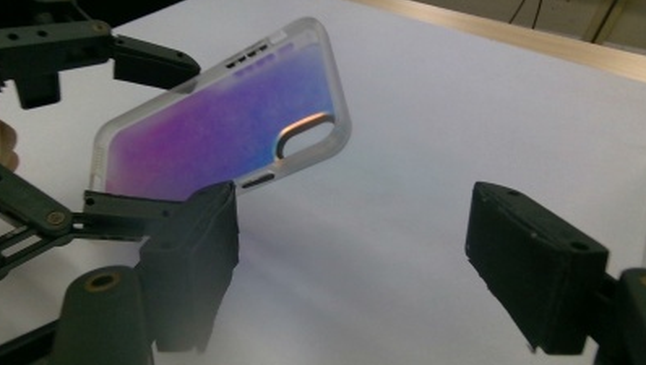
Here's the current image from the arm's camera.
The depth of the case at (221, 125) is 17.0 centimetres.
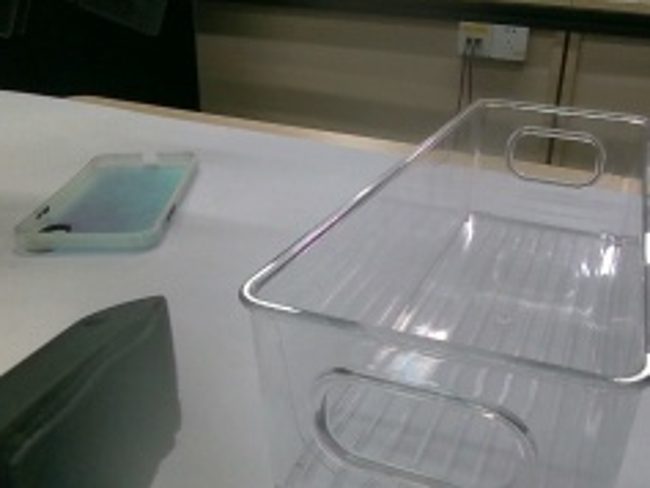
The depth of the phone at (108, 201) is 40.8 centimetres.
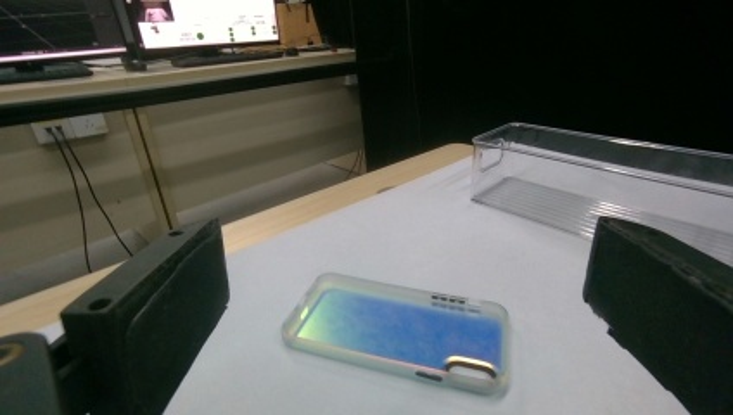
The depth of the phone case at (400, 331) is 25.9 centimetres.
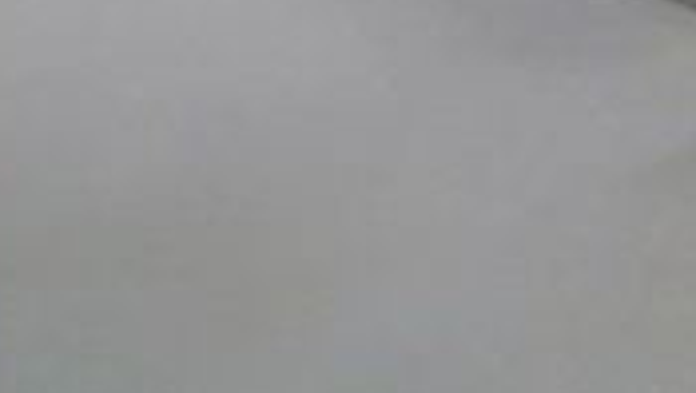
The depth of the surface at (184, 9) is 37.5 centimetres.
